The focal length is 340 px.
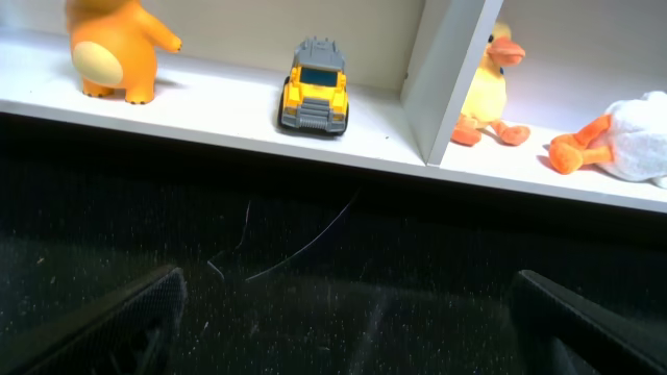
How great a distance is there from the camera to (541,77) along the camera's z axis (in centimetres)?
41.6

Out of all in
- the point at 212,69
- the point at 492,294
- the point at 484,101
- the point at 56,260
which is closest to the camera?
the point at 56,260

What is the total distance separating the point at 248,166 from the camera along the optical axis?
1.376 feet

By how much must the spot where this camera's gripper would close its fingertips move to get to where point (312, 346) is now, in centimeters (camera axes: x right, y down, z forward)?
(-1.1, 7.8, 14.4)

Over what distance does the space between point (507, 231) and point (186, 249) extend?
34.9cm

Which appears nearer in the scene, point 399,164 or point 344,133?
point 399,164

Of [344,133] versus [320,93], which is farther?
[344,133]

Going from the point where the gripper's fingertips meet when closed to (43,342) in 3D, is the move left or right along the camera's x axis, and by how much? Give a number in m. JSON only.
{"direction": "left", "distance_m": 0.048}

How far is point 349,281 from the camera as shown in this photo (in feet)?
0.97

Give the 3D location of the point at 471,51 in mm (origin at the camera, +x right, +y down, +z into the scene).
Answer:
(110, -104, 257)

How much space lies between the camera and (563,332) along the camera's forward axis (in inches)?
2.85

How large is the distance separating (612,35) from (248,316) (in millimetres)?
496

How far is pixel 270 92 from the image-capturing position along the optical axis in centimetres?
39.6

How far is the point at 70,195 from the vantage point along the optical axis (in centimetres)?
32.9

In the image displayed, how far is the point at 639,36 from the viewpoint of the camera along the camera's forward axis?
1.282 ft

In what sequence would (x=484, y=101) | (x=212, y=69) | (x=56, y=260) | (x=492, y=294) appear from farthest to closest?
(x=212, y=69), (x=484, y=101), (x=492, y=294), (x=56, y=260)

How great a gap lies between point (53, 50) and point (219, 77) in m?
0.20

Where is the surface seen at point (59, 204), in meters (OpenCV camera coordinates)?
(-0.255, 0.016, 0.318)

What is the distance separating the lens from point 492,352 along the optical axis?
260mm

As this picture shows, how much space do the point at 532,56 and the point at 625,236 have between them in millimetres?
260

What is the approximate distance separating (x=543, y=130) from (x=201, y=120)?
42.8 centimetres

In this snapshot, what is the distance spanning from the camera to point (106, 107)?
0.30m

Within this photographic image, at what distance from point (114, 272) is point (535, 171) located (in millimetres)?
395

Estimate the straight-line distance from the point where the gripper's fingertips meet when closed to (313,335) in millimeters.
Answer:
169

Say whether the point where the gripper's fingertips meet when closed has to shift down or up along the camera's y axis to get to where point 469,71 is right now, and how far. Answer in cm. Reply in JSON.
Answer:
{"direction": "up", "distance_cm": 12.8}

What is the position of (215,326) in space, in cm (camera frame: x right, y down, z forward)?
(-8.1, 10.0, 24.2)

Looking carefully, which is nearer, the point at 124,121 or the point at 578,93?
the point at 124,121
